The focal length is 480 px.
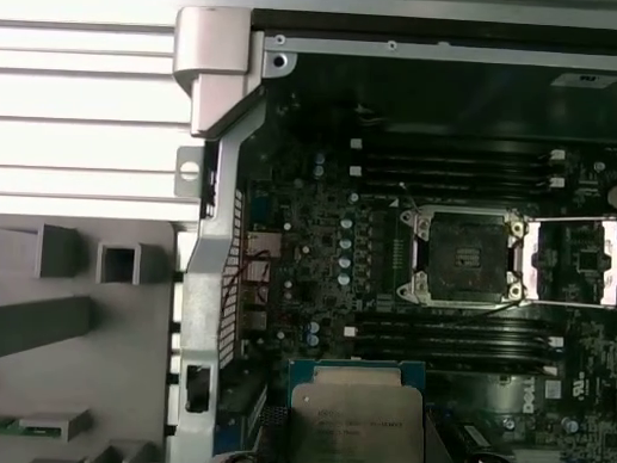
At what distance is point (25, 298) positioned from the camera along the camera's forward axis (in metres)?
0.37

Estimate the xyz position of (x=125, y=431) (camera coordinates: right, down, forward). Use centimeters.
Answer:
(-14.0, 15.3, 36.4)

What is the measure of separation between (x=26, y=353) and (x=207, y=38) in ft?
0.97

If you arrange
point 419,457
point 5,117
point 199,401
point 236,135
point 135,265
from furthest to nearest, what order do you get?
point 5,117
point 135,265
point 236,135
point 199,401
point 419,457

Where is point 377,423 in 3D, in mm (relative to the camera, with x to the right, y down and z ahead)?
(22, 61, 149)

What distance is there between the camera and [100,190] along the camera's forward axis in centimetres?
38.6

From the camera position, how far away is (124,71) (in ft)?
1.29

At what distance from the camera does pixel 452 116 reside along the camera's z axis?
0.31 meters

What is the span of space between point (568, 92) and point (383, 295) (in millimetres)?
180

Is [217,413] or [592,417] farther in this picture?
[592,417]

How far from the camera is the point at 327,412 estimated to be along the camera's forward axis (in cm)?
15.1

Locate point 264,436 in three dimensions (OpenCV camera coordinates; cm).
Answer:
(-1.2, 5.7, 13.0)

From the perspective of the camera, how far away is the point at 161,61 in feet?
1.29

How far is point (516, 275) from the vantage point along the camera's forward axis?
34.3 centimetres

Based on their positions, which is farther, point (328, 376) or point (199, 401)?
point (199, 401)

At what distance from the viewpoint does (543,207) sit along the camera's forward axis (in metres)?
0.35

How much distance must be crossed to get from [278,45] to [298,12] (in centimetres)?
1.7

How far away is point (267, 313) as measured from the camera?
0.34 metres

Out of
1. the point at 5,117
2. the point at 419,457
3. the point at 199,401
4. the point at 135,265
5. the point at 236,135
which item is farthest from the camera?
the point at 5,117

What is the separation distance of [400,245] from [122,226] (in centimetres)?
21.6

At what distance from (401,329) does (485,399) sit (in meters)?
0.08

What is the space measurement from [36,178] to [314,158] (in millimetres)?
227
